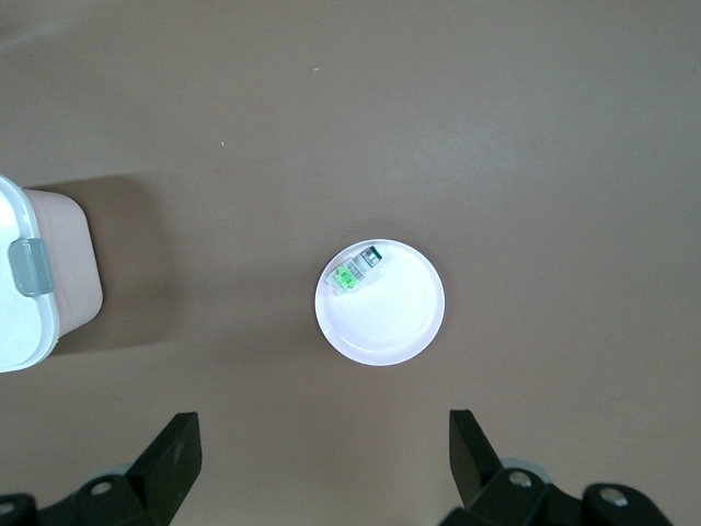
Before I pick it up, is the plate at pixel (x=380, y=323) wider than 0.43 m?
Nope

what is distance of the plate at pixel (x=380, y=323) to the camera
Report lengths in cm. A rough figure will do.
62 cm

